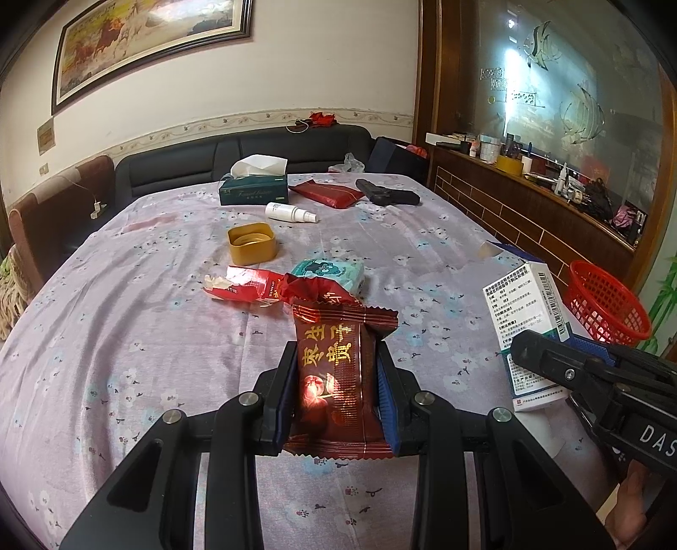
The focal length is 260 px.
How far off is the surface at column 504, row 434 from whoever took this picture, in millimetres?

55 mm

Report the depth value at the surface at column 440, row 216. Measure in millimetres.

499 mm

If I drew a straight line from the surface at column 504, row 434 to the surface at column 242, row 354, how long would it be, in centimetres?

20.7 cm

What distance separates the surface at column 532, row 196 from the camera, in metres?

0.625 m

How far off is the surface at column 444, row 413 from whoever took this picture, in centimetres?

6.9 cm

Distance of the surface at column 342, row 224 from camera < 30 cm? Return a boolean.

false

